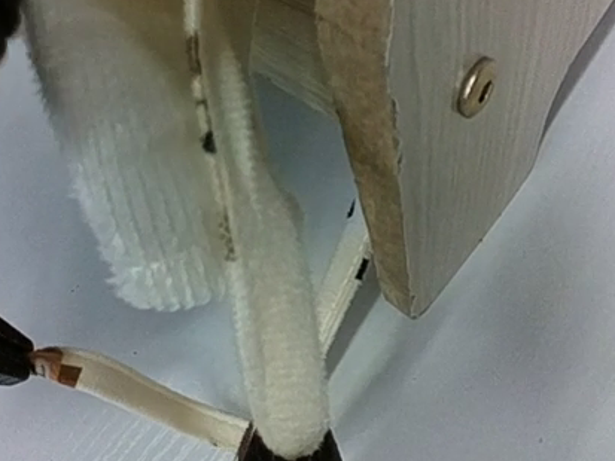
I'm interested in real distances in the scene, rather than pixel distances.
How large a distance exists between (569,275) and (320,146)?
108 millimetres

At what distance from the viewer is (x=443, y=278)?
0.531ft

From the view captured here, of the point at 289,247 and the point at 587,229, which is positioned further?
the point at 587,229

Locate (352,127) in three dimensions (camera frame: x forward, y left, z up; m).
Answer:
(0.083, -0.007, 0.017)

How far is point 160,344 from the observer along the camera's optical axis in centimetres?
18.5

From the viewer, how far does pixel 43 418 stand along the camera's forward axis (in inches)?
7.08

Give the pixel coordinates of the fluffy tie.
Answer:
(267,304)

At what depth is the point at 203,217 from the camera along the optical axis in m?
0.070

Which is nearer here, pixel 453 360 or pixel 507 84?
pixel 507 84

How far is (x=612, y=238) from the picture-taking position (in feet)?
0.543

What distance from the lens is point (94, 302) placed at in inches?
7.83

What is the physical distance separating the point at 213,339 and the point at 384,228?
0.096 m

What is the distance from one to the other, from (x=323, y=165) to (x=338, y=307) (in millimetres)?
59

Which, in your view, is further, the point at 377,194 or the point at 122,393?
the point at 122,393

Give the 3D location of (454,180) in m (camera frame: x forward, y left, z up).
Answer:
(0.113, -0.034, 0.011)

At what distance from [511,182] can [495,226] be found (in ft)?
0.069

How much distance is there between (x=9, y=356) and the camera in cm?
12.0

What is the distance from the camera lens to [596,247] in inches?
6.51
